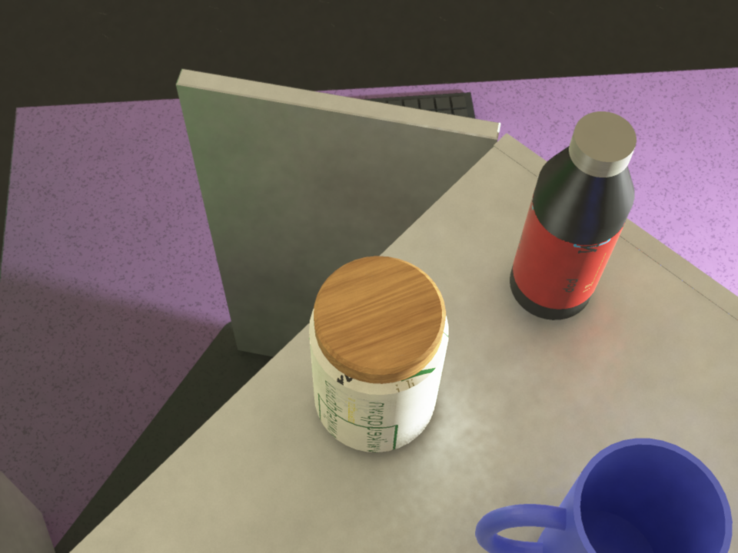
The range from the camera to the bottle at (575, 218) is 516mm.
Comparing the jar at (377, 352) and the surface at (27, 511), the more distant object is the surface at (27, 511).
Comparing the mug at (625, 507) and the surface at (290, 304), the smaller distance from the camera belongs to the mug at (625, 507).
